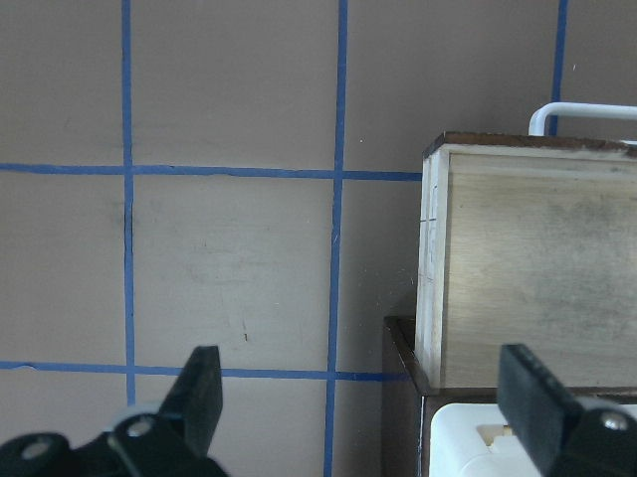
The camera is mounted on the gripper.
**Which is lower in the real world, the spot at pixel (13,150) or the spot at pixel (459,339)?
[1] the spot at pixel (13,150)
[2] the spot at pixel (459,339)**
1

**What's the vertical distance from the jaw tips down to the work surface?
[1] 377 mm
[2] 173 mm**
1

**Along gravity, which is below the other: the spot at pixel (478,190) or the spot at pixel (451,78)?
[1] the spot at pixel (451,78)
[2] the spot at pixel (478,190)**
1

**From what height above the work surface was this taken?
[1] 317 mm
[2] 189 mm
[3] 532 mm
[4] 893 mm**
3

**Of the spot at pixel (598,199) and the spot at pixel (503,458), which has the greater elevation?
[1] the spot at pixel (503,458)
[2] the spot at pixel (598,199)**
1

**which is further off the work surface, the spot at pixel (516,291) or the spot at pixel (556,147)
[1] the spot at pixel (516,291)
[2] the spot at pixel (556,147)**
2

